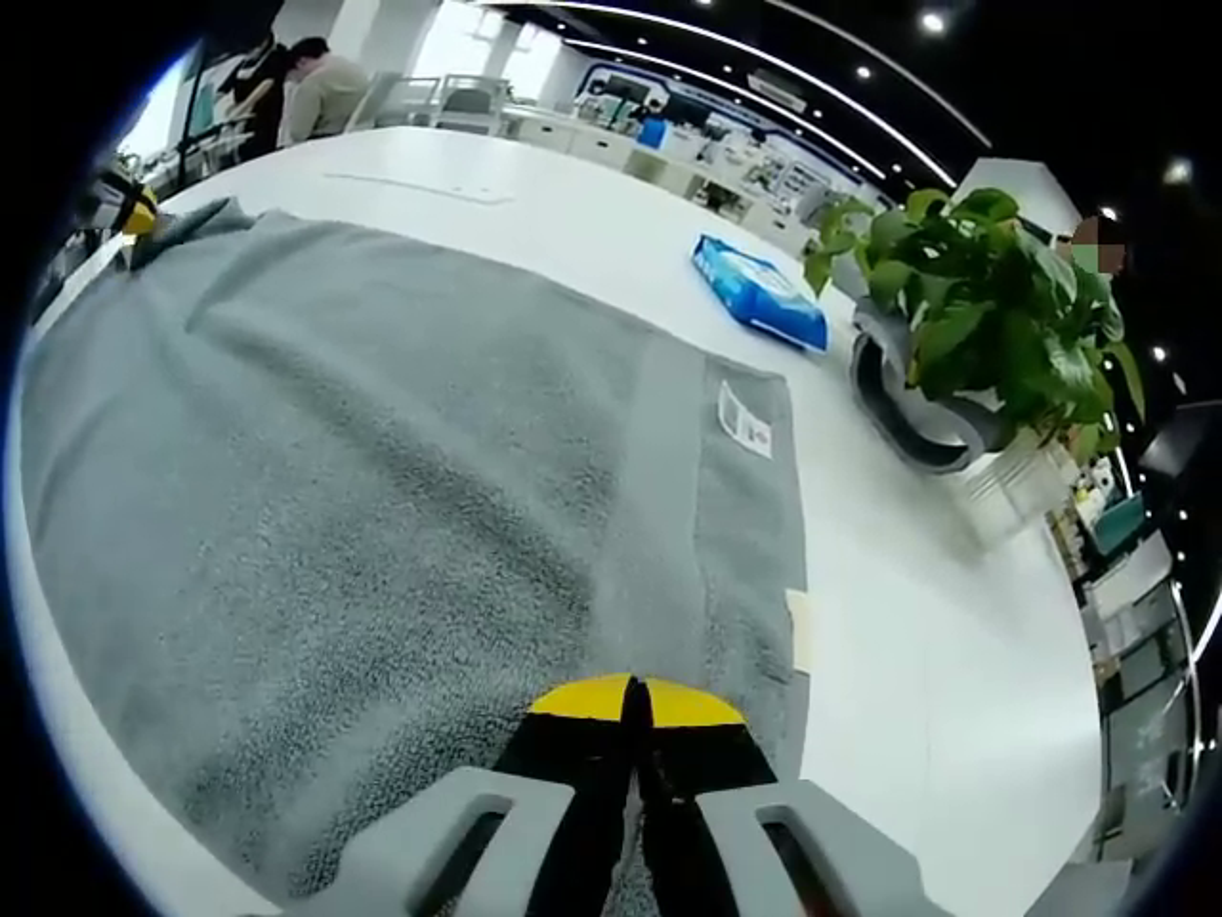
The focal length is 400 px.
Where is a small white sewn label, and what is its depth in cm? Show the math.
Position in the image: (753, 434)
Endpoints: (717, 399), (770, 452)
Size in the image = √((770 - 717)² + (452 - 399)²) = 75 px
True size ≈ 4.3 cm
Depth = focal length × true size / size in the image = 400 × 4.3 / 75 = 22.9 cm
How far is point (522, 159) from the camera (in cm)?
52.4
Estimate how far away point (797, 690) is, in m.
0.130
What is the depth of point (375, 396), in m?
0.139
